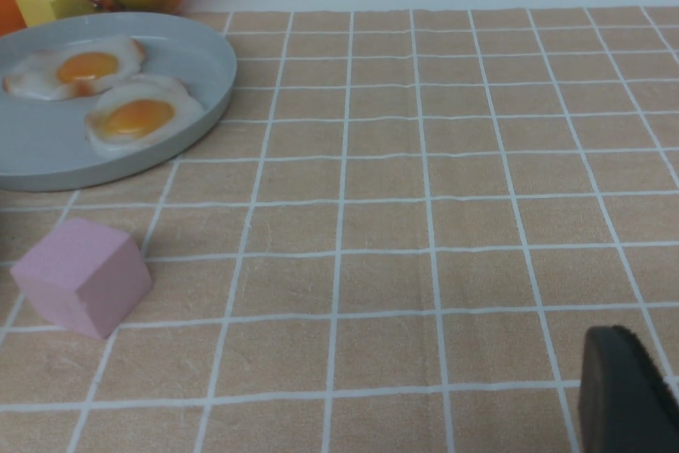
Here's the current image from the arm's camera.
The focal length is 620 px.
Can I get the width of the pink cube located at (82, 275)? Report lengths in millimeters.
53 millimeters

